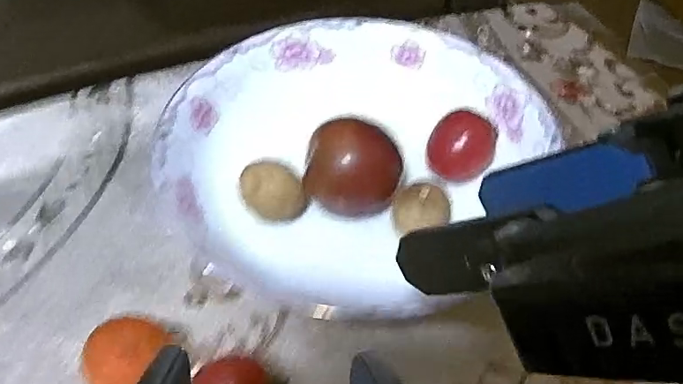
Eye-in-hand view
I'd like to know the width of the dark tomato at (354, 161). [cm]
3.9 centimeters
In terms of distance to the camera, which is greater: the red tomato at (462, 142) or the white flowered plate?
The white flowered plate
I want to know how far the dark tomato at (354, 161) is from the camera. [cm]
26.4 centimeters
